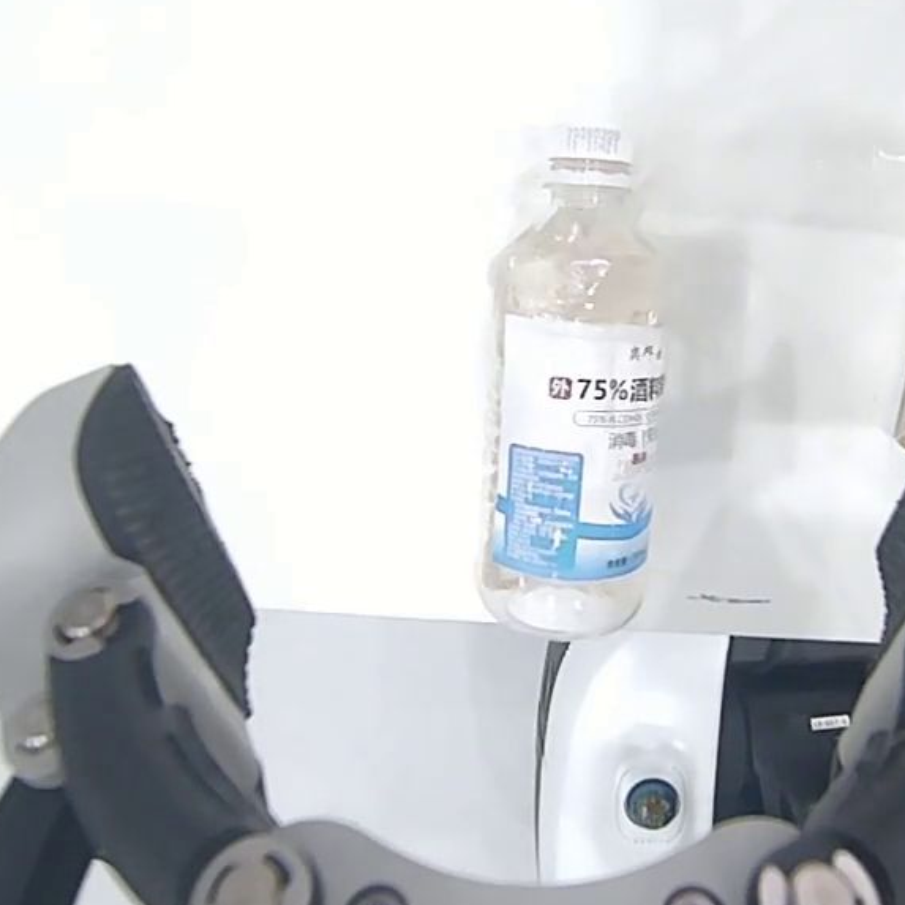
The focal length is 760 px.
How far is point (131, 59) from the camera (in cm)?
28.1
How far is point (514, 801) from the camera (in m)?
1.062
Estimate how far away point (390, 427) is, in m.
0.319
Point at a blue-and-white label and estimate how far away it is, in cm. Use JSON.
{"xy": [580, 394], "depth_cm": 24.6}
